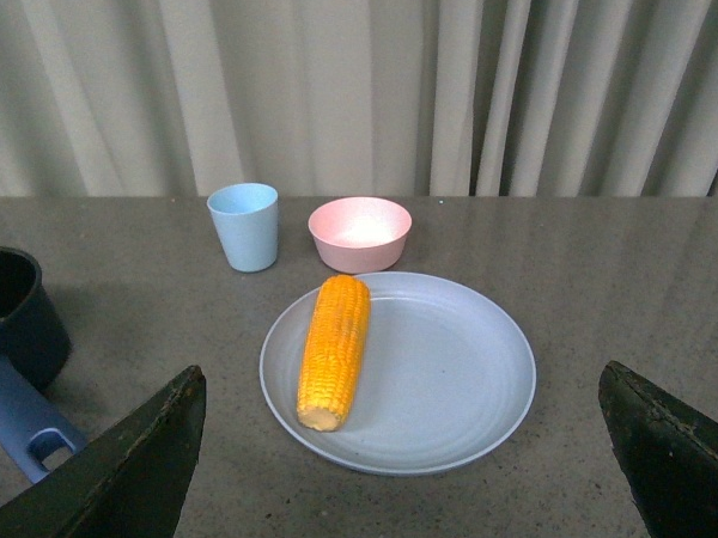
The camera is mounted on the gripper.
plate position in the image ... column 445, row 373
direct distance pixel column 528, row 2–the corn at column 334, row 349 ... 465 millimeters
